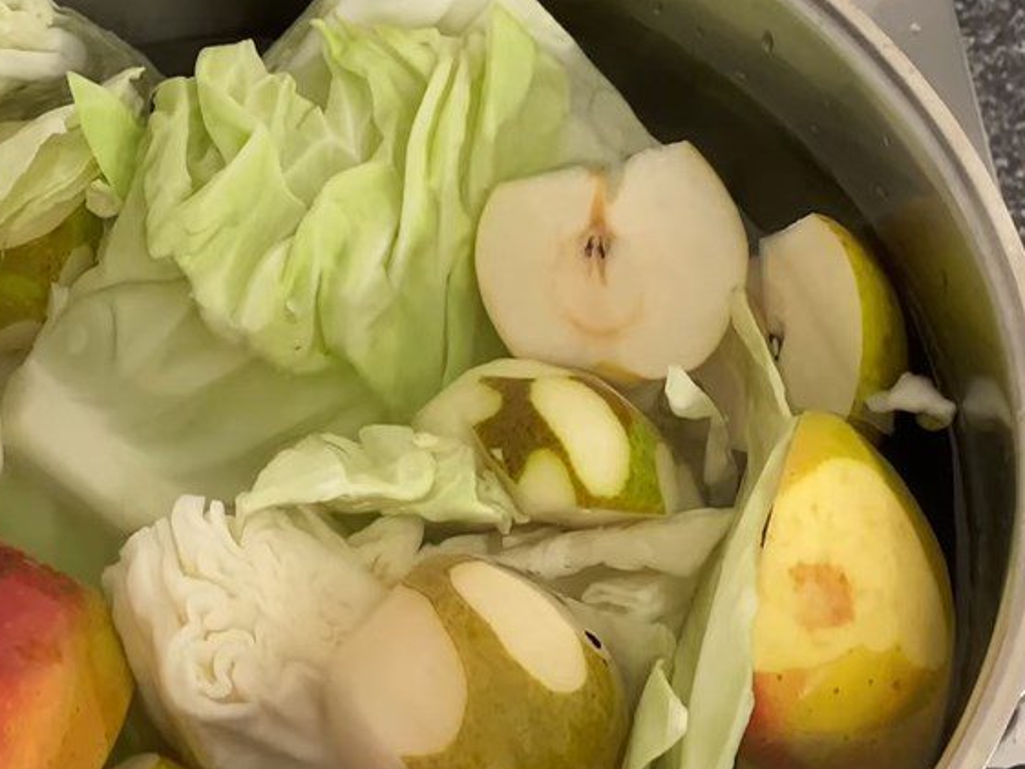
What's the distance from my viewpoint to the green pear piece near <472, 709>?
506 millimetres
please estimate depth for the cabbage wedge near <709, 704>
512 millimetres
